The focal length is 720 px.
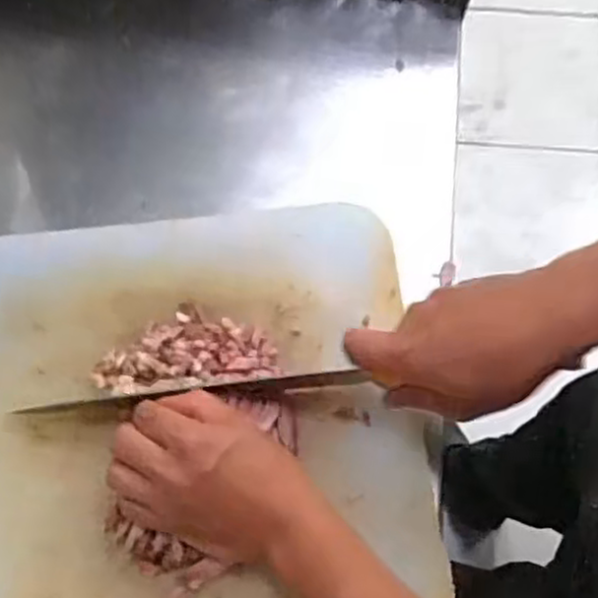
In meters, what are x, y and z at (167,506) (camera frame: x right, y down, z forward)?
(-0.077, 0.122, 0.409)

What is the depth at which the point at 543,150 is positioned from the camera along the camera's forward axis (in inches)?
59.89

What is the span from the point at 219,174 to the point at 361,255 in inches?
5.87

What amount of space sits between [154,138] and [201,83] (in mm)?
55

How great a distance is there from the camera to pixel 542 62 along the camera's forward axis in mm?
1573

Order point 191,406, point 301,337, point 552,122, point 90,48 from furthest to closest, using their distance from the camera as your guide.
point 552,122 > point 90,48 > point 301,337 > point 191,406

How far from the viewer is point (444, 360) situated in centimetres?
41.2

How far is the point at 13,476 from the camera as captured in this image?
46.7 cm

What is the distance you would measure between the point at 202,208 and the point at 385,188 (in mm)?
150

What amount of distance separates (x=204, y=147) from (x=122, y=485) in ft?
0.961

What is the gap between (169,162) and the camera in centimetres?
60.5

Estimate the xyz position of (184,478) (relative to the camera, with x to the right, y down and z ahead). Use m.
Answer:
(-0.066, 0.104, 0.404)

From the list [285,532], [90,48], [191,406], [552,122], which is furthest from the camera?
[552,122]

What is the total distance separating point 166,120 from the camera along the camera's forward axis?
0.602 meters

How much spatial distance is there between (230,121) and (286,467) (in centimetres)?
30.7

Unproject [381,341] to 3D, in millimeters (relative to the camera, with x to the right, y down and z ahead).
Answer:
(49, 28, 439)

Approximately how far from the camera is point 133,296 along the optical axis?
0.513 metres

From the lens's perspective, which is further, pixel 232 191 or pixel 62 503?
pixel 232 191

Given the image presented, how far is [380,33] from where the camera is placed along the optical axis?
0.631 m

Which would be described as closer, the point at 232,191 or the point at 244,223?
the point at 244,223

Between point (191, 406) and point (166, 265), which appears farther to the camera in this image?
point (166, 265)

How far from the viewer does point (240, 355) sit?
19.54 inches

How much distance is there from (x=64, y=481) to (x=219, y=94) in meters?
0.321
